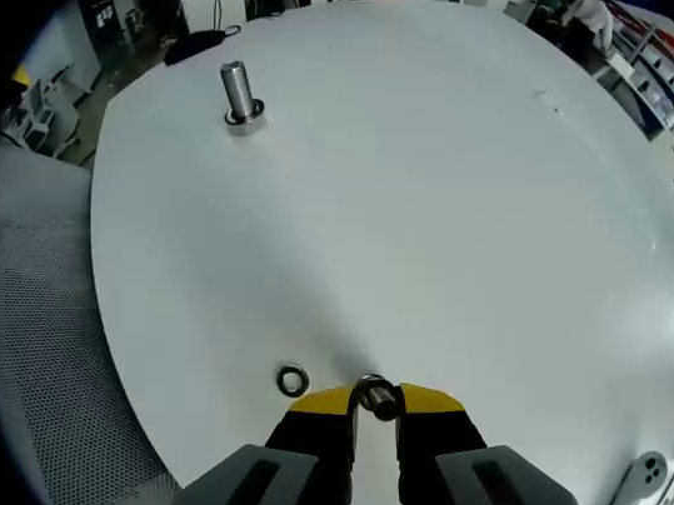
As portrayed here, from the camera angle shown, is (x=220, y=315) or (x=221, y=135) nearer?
(x=220, y=315)

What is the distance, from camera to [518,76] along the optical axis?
0.281 meters

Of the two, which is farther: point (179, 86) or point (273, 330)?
point (179, 86)

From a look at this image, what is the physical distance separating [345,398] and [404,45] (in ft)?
1.356

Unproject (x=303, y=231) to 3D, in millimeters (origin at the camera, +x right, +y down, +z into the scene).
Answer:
(-23, -14, 176)

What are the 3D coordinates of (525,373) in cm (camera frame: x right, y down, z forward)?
(13.2, 8.5, 13.8)

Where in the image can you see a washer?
(377, 398)

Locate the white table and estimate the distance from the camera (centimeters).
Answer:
(470,206), 18.4 centimeters

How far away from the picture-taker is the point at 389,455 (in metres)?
0.124

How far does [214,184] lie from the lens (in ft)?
0.629

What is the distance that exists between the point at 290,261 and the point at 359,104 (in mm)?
165

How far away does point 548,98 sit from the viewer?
0.877 feet

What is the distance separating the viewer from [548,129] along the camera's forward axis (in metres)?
0.232

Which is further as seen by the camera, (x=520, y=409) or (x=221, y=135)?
(x=221, y=135)

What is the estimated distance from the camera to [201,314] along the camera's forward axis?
156mm

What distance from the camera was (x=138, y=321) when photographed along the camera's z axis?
153 mm

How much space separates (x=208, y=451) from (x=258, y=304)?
0.363 ft

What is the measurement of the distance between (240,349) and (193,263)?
0.230ft

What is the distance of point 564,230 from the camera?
0.586 ft
